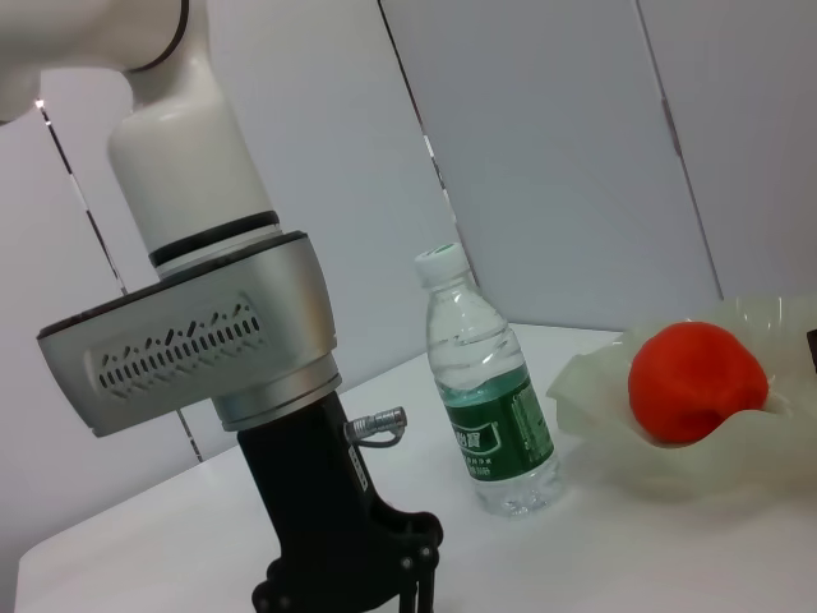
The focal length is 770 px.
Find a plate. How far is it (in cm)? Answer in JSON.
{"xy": [595, 383], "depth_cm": 55.6}
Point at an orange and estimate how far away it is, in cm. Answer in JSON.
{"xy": [696, 379], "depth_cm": 49.1}
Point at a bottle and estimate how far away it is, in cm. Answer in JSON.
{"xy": [492, 399], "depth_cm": 47.8}
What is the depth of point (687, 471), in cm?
43.7
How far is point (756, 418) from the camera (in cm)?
39.7
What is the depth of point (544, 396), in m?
0.689
